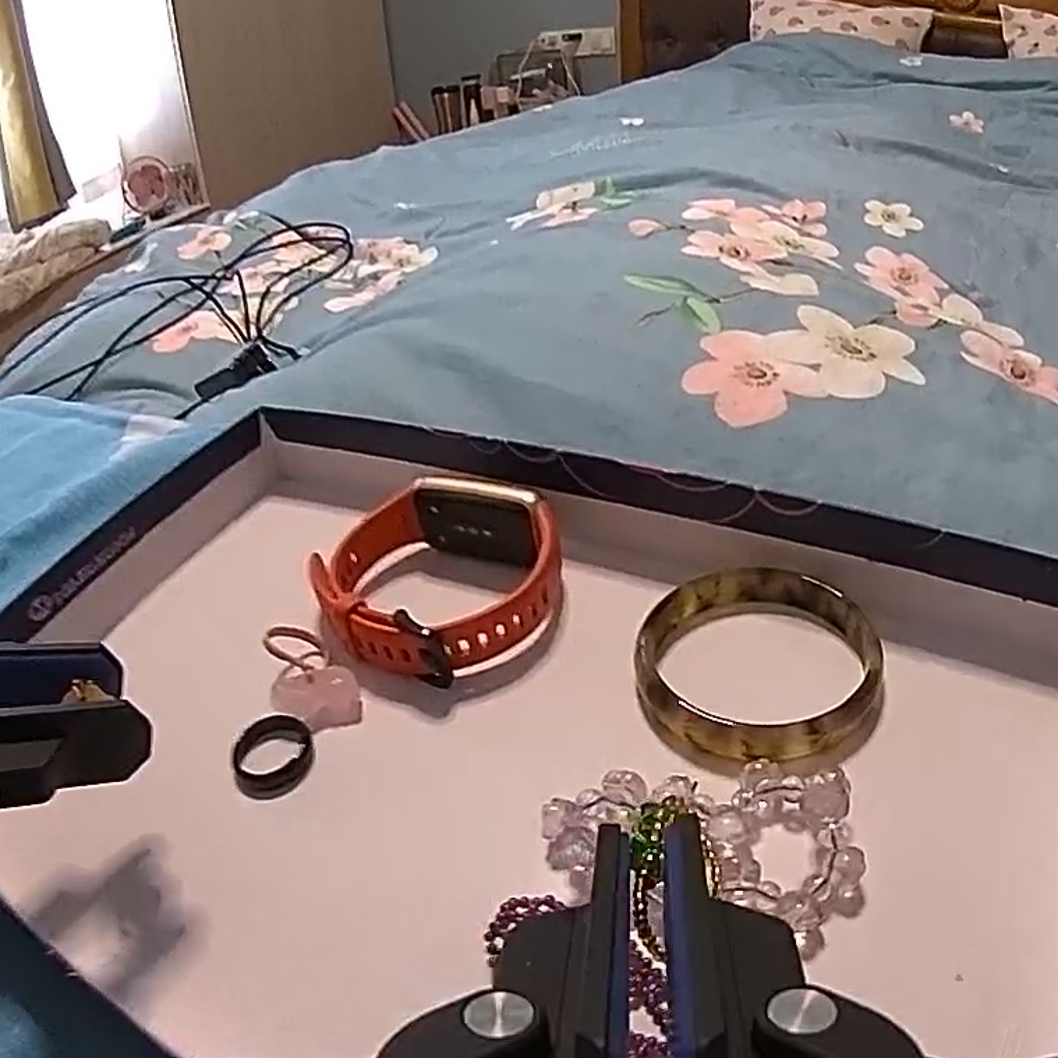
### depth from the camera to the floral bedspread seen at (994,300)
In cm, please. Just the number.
63.6

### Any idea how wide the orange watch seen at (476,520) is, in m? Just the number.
0.067

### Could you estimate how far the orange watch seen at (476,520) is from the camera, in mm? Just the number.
243

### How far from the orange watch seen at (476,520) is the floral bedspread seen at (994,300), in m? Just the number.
0.581

